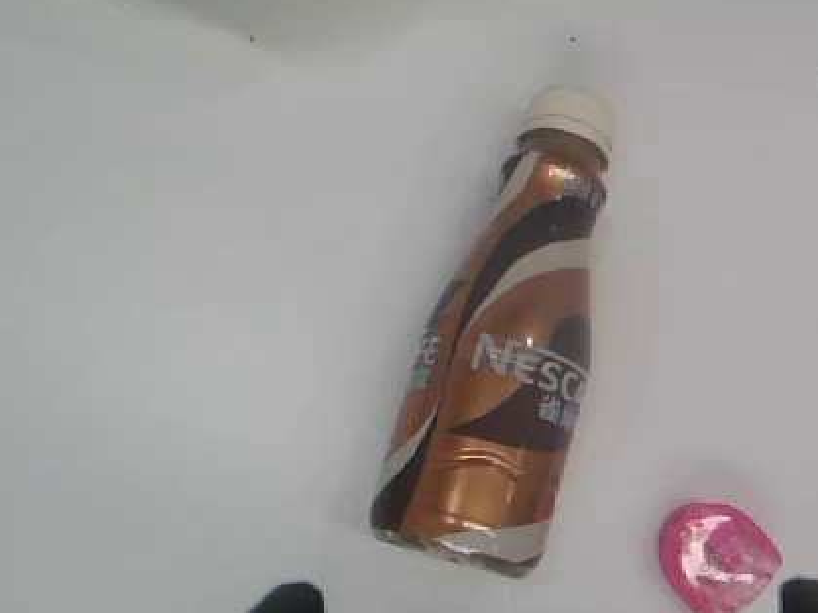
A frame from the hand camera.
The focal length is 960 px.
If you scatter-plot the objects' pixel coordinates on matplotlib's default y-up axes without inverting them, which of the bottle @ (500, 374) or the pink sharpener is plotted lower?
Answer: the bottle
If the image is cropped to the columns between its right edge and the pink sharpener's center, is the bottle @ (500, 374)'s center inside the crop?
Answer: no
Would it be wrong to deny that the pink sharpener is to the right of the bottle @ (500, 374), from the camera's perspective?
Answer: yes
